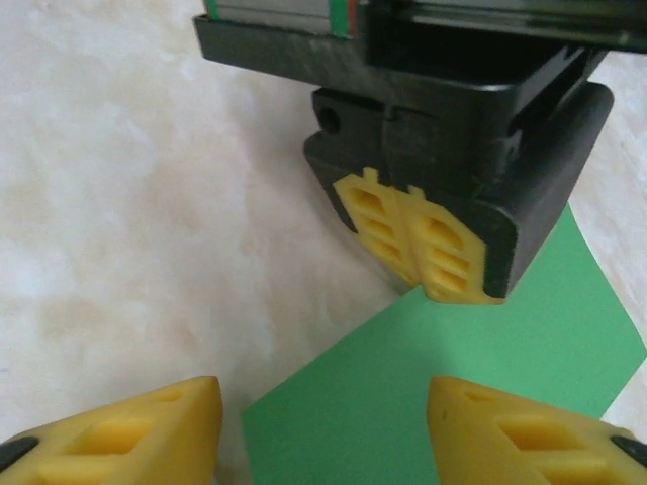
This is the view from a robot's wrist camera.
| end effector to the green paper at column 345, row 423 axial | 16 mm. |
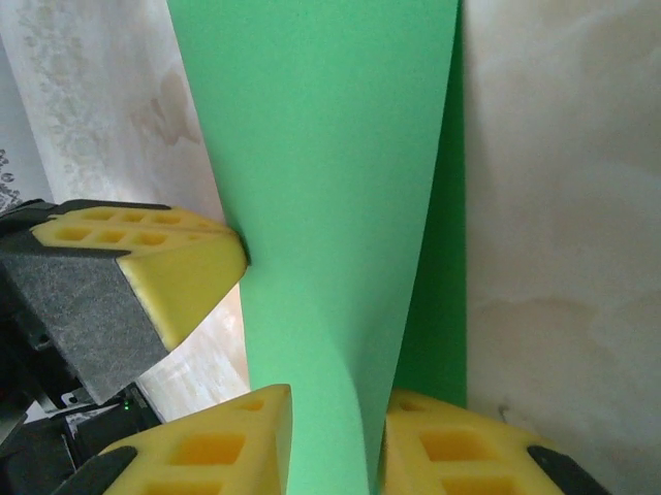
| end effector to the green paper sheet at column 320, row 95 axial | 29 mm. |
